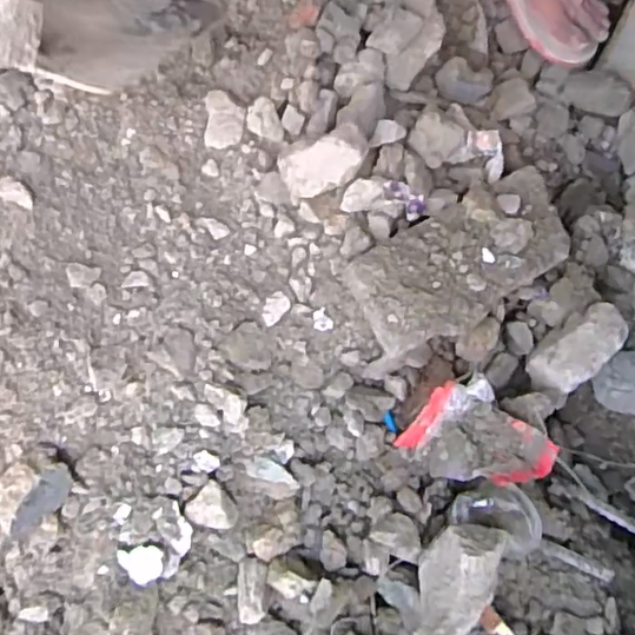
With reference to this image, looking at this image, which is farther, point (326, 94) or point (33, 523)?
point (326, 94)

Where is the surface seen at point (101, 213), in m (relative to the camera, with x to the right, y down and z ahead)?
(-0.217, -0.104, 0.697)

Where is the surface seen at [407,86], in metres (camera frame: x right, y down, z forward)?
(0.092, -0.238, 0.723)

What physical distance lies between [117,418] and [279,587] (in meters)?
0.22

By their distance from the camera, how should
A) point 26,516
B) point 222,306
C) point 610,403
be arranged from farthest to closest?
point 610,403
point 222,306
point 26,516

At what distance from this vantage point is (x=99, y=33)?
1.913 ft

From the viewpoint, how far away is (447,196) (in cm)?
70.9

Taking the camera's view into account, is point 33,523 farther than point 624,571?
No

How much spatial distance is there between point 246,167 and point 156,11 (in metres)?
0.17

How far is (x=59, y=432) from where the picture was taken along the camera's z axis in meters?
0.65

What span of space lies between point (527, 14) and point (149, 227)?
0.49m

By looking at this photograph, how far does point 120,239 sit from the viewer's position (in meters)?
0.70

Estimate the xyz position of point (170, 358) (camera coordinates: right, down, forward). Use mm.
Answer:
(-136, 38, 646)

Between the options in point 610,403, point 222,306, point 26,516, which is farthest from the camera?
point 610,403

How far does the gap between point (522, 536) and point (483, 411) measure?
0.375 feet

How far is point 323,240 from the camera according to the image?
2.325 feet

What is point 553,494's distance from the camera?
710 millimetres

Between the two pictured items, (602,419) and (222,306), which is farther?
(602,419)

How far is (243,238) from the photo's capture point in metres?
0.72

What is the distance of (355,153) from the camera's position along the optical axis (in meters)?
0.64

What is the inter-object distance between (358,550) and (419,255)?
0.28m

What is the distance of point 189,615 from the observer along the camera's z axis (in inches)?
25.52

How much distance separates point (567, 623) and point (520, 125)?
0.53 m
